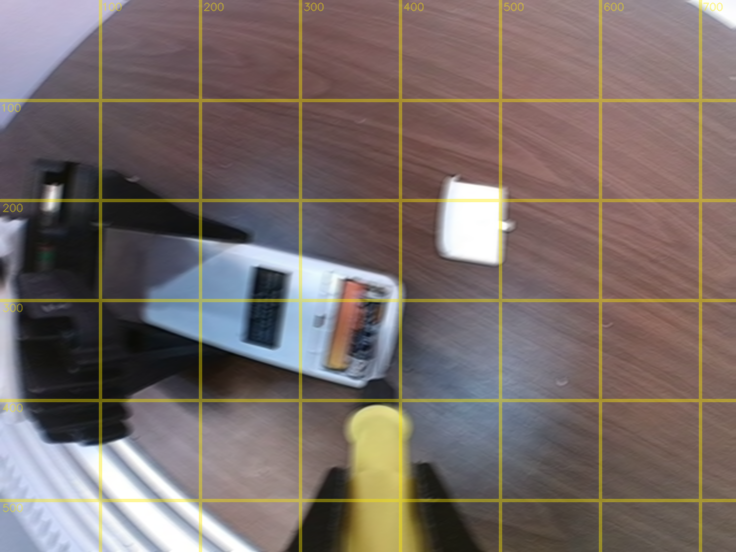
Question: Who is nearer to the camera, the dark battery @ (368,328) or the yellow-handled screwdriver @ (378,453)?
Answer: the yellow-handled screwdriver

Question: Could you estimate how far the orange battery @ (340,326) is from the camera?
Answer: 176 mm

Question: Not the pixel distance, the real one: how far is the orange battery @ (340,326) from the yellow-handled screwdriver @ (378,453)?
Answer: 88 mm

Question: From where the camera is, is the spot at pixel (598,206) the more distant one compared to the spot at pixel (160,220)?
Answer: yes

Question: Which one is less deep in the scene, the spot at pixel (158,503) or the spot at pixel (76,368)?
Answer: the spot at pixel (76,368)

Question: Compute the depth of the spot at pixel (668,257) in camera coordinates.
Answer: 196 mm

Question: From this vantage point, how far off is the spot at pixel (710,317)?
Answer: 179 mm

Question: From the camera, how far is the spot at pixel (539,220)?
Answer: 212 mm

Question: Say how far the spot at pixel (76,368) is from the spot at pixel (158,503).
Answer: 163 mm

